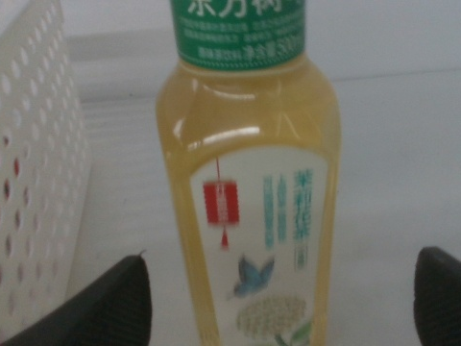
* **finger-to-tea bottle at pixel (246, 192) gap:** 3 centimeters
